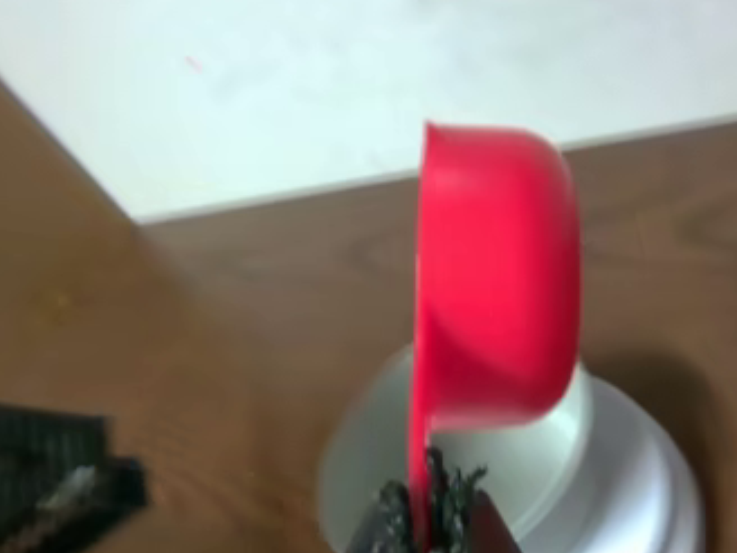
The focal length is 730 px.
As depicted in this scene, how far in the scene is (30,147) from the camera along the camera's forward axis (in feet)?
3.165

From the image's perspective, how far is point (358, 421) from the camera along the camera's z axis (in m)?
0.328

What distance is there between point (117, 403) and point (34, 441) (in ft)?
1.662

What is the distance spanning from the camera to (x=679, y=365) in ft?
1.163

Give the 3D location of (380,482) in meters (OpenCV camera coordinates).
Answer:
(0.006, 0.092, 0.324)

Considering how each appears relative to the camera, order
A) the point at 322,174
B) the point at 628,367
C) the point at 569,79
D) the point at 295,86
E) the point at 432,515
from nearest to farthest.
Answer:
the point at 432,515 → the point at 628,367 → the point at 569,79 → the point at 295,86 → the point at 322,174

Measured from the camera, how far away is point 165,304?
77.7cm

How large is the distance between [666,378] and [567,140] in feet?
0.836

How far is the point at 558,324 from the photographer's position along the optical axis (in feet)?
0.328

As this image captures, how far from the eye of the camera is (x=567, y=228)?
0.104 m

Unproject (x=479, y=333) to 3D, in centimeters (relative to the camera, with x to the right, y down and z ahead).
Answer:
(1.5, 0.8, 9.9)

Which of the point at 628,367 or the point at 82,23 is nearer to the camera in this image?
the point at 628,367

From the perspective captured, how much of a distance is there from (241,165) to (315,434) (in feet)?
1.348

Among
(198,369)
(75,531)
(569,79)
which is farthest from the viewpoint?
(198,369)

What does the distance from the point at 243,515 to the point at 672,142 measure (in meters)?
0.379

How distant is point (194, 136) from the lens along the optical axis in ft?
2.662

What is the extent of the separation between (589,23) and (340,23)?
20.4 centimetres

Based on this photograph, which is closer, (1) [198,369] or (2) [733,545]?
(2) [733,545]

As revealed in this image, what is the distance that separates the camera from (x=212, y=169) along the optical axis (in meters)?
0.841

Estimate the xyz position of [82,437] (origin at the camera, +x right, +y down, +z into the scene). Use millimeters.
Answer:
(-72, 41, 188)

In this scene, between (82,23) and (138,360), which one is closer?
(138,360)

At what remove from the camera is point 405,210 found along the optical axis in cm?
63.6

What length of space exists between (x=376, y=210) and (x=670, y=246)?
304mm
